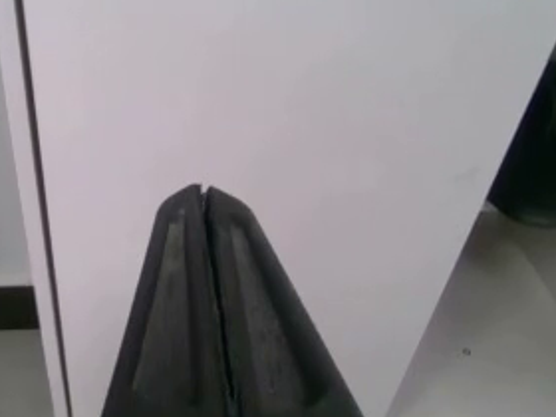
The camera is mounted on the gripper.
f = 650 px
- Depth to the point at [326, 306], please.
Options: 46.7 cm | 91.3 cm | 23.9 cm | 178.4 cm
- 46.7 cm
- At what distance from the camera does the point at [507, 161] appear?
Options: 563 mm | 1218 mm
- 563 mm
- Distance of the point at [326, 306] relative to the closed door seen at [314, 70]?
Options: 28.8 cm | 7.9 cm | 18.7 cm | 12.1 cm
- 18.7 cm
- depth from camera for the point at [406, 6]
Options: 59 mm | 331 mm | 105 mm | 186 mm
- 331 mm
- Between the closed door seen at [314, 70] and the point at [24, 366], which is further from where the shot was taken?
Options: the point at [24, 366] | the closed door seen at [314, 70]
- the point at [24, 366]
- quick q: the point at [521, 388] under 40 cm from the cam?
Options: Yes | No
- No
